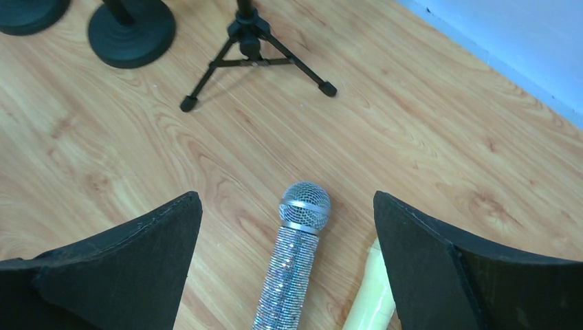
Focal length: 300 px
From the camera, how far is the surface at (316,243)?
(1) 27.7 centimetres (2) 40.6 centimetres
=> 1
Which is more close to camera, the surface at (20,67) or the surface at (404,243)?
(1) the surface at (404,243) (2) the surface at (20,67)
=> 1
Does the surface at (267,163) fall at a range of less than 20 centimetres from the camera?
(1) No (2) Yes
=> 1
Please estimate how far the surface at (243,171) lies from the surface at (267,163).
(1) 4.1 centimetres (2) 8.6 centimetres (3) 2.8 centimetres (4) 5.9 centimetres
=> 3
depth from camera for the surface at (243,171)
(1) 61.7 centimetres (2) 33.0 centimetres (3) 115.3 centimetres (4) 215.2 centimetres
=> 2
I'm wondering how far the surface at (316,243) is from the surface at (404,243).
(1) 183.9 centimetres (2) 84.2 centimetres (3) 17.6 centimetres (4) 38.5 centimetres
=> 3
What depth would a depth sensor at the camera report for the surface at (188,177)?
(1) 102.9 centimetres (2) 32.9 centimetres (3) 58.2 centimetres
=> 2
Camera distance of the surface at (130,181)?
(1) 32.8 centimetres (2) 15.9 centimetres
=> 1
